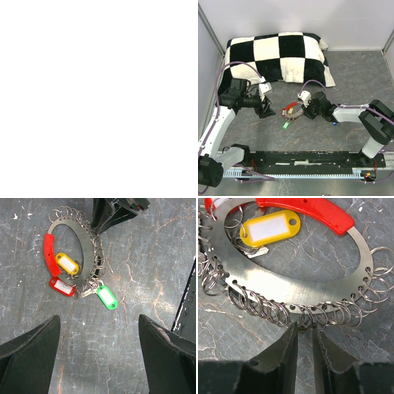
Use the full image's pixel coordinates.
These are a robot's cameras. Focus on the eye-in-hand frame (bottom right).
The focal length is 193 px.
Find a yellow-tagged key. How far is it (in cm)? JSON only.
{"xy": [270, 227], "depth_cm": 14.9}
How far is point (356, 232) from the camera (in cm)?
15.0
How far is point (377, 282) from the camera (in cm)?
15.2
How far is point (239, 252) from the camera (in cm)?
15.2
